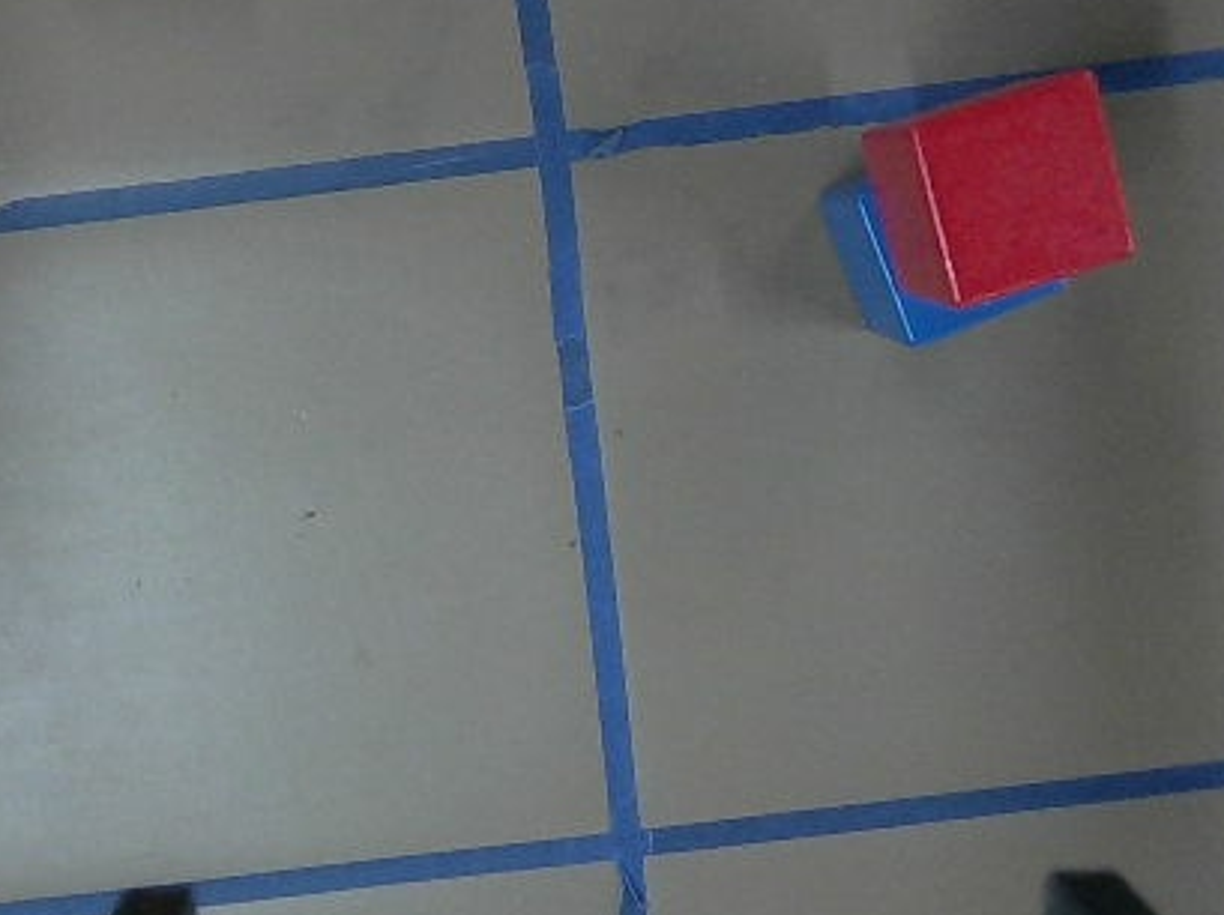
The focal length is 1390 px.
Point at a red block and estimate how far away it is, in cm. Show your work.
Pixel: (998, 186)
Edges: (886, 229), (1115, 160)
Size in pixels = sqrt((1115 - 886)**2 + (229 - 160)**2) = 239 px
Physical size ~ 5.9 cm
Distance from the camera = focal length * physical size / size in pixels = 1390 * 5.9 / 239 = 34.3 cm
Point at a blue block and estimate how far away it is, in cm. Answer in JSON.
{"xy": [905, 318], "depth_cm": 40.4}
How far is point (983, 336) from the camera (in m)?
0.456
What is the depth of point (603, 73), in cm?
44.2
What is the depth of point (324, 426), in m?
0.460
